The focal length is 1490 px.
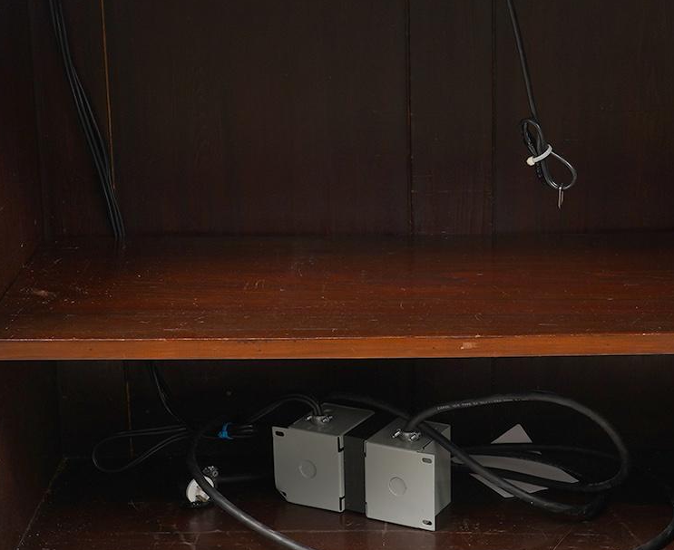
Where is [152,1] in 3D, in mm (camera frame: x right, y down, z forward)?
(-242, -361, 2004)

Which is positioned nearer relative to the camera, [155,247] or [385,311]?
[385,311]

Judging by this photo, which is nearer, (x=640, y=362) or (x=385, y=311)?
(x=385, y=311)

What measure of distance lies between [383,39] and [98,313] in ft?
1.83

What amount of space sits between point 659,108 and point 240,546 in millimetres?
801

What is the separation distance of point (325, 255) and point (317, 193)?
128 millimetres

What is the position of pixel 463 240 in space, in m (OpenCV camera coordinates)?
(0.17, -0.05, 2.02)

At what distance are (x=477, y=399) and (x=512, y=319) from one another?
0.68 ft

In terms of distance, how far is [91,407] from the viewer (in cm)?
214

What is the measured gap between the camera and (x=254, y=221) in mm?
2060

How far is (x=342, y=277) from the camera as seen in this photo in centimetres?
185

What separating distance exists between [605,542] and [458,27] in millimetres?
698

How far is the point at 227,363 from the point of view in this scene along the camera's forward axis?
2.13 m

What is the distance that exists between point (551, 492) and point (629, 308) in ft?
1.20

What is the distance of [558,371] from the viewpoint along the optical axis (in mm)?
2094

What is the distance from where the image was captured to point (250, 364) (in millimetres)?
2127

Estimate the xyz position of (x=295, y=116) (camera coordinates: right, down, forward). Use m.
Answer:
(-0.06, -0.21, 2.03)

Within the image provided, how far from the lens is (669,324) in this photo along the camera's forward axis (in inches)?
64.2

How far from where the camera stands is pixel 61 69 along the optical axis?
6.60 feet

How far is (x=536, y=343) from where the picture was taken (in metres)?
1.61

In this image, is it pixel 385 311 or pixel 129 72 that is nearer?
pixel 385 311
